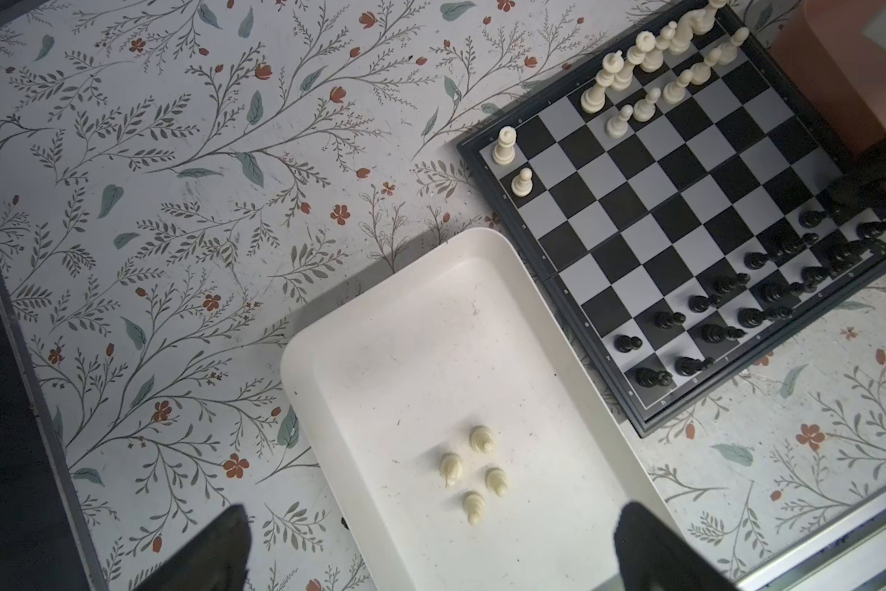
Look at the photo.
<question>With the camera turning rightward, would whatever is at the centre of the current view leave the shot later or earlier than the board at (644, 215)?
A) later B) earlier</question>
<answer>B</answer>
<question>If you cut the photo in half but wanted to keep the black pawn at (626, 344), which half would you throw away, left or right?
A) right B) left</question>
<answer>B</answer>
<question>Is the strip of image to the left of the black pawn at (626, 344) wider than the strip to its right?
A) no B) yes</question>
<answer>B</answer>
